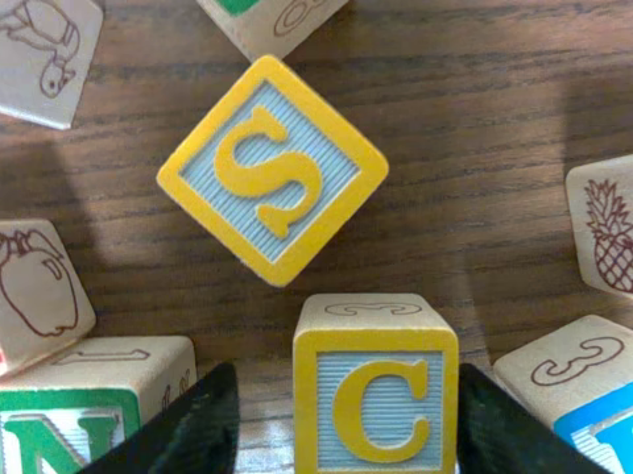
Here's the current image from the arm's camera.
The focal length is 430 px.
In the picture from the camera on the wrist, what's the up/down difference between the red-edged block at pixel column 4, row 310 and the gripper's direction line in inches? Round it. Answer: Jog 1 in up.
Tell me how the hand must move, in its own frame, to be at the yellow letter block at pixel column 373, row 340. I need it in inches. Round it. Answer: The move is 0 in to the right, 1 in up and 0 in back.
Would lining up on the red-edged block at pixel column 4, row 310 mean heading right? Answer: nope
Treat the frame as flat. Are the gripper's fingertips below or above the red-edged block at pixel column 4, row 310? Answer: In the frame, the gripper's fingertips are below the red-edged block at pixel column 4, row 310.
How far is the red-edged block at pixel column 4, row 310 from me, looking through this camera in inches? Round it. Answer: About 3 in from the camera.
